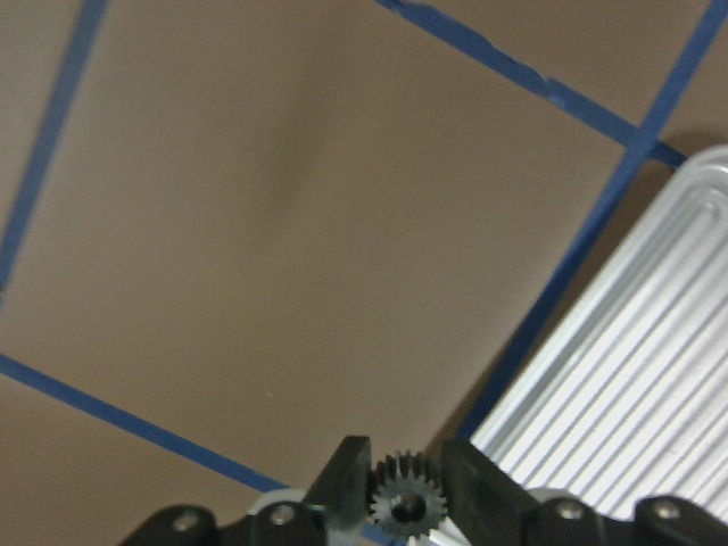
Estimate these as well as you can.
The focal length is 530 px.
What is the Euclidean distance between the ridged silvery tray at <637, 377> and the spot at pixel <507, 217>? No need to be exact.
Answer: About 11 cm.
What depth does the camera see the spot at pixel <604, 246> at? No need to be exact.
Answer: About 25 cm.
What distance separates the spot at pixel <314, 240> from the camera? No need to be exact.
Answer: About 25 cm.
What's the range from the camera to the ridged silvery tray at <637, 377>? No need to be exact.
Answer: About 27 cm.
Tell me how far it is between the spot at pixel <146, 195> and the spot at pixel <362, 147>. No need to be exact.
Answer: About 10 cm.
